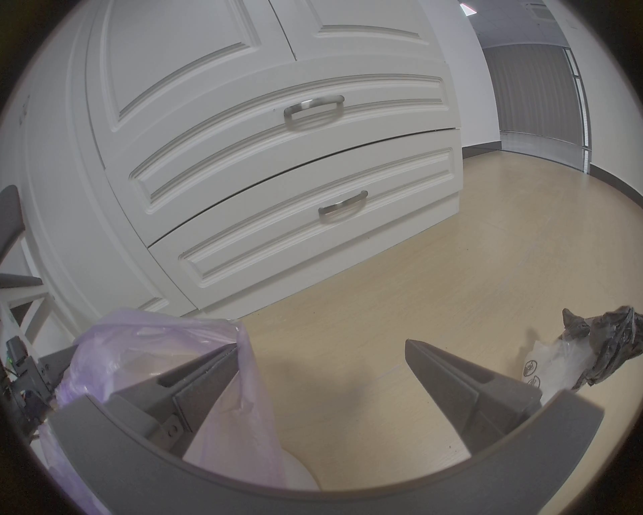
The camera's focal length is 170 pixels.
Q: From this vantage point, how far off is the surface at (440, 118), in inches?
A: 11.6 inches
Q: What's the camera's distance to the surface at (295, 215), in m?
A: 0.322 metres
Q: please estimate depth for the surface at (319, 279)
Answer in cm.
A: 42.2 centimetres
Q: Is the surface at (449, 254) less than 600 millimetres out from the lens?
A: yes
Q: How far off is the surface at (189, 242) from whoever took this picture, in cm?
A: 28.0 centimetres
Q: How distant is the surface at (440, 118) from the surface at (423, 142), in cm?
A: 9.2 centimetres
